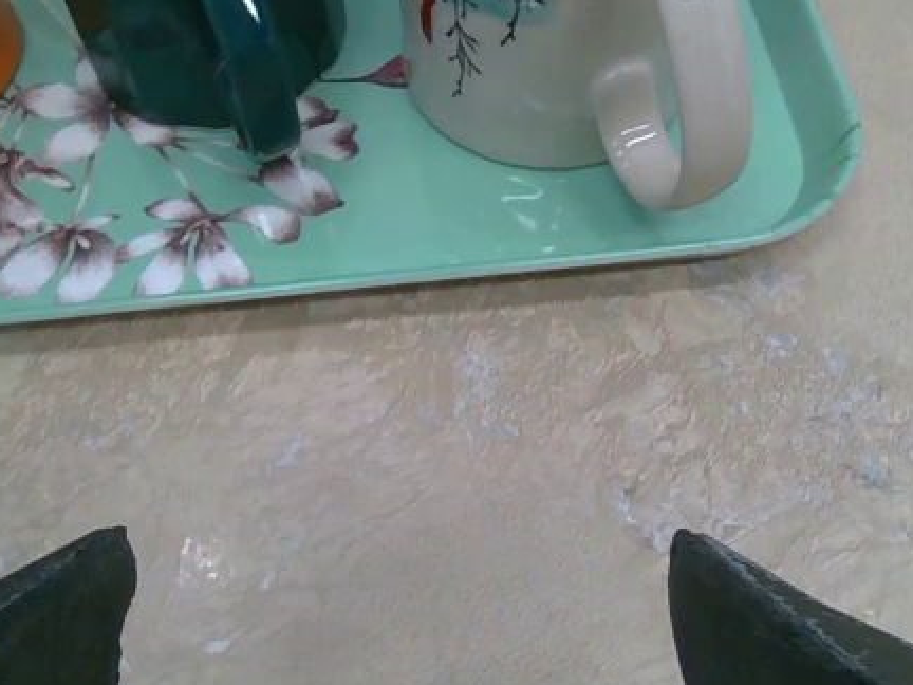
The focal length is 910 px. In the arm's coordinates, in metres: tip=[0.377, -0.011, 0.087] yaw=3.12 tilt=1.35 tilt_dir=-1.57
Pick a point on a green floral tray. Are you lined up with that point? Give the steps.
Green floral tray: pixel (383, 244)
Where the gripper would land, going straight down: (429, 667)
Gap right in the image: about -0.014 m
Gap up in the image: about 0.119 m
Image right, in the arm's axes = (cos(yaw), sin(yaw)) = (cos(3.12), sin(3.12)) = (-1.000, 0.022)
Image up, in the arm's axes = (-sin(yaw), cos(yaw)) = (-0.022, -1.000)
Move = gap right * image right + gap up * image up = -0.014 * (-1.000, 0.022) + 0.119 * (-0.022, -1.000) = (0.011, -0.119) m
Goal = tip + move = (0.377, -0.011) + (0.011, -0.119) = (0.388, -0.130) m
Distance to move = sqrt(0.011^2 + (-0.119)^2) = 0.120 m
Lined up (within 0.02 m)? 0.120 >= 0.02, so no
